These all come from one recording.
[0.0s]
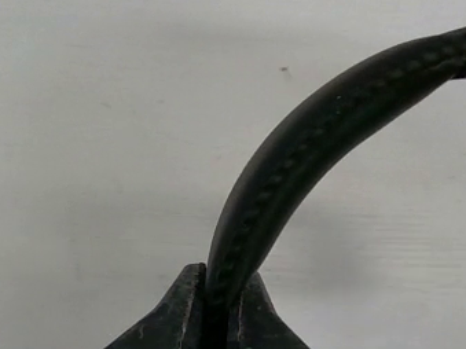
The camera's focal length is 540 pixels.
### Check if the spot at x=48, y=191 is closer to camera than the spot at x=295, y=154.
nope

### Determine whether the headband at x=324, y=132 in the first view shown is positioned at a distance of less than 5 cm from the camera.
nope

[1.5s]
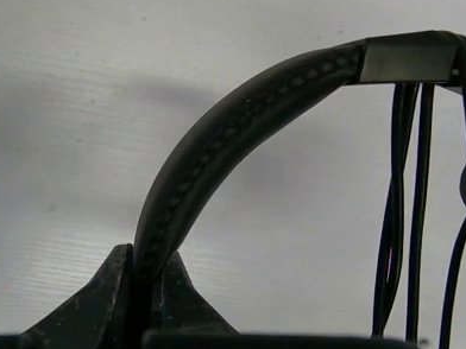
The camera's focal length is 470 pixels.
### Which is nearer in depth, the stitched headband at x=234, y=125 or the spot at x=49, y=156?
the stitched headband at x=234, y=125

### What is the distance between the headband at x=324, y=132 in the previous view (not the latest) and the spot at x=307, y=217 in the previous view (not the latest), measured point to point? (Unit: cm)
around 26.3 cm

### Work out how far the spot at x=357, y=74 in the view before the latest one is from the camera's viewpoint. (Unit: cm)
around 11.1 cm

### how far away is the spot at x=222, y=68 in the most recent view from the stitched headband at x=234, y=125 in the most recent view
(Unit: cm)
around 18.2 cm

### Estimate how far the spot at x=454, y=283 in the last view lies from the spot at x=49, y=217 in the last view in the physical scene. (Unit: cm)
around 29.8 cm

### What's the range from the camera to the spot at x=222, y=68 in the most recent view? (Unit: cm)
around 28.5 cm

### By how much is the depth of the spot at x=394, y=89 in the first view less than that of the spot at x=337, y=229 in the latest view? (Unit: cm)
22.2 cm

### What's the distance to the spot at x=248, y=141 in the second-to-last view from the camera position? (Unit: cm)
around 37.4 cm

